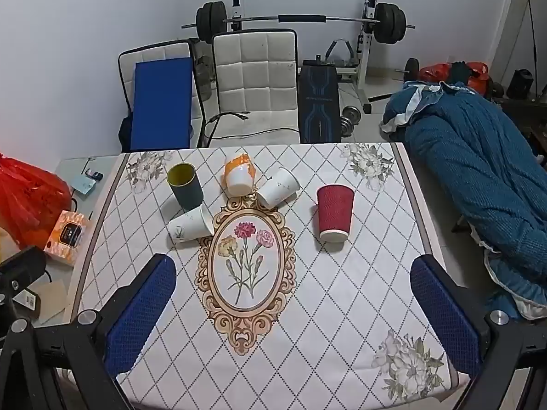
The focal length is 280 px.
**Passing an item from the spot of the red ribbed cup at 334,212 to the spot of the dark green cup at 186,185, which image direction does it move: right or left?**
left

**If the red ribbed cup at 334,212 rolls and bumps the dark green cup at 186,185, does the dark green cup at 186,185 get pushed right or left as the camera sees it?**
left

